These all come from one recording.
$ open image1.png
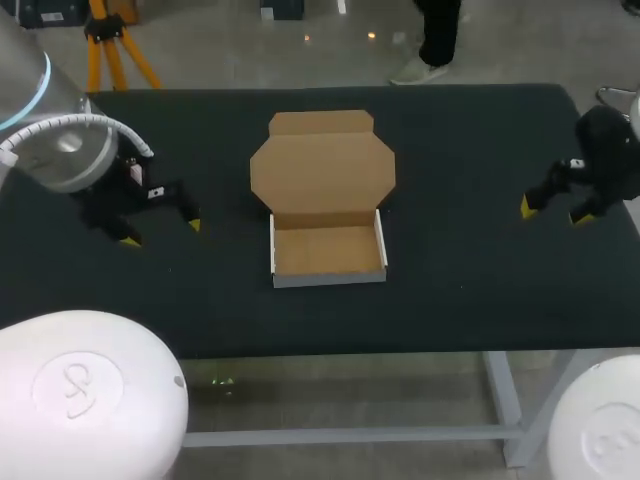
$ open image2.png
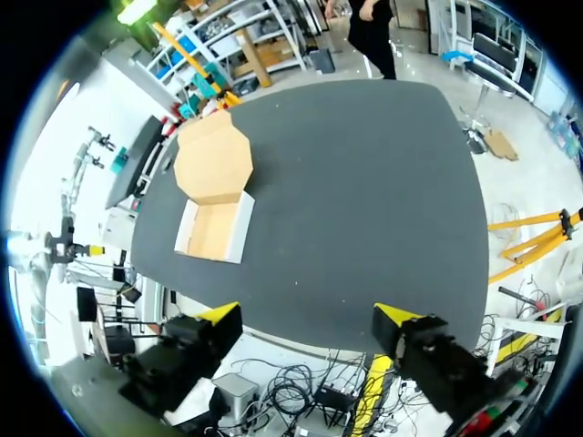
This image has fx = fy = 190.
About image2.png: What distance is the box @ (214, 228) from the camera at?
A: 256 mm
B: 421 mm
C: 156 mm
B: 421 mm
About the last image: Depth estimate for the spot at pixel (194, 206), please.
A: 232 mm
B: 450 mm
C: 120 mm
B: 450 mm
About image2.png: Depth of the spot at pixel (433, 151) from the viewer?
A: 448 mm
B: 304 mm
B: 304 mm
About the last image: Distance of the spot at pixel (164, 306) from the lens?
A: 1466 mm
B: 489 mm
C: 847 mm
A: 1466 mm
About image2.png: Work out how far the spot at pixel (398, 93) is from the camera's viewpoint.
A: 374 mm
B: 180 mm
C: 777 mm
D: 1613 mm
A: 374 mm
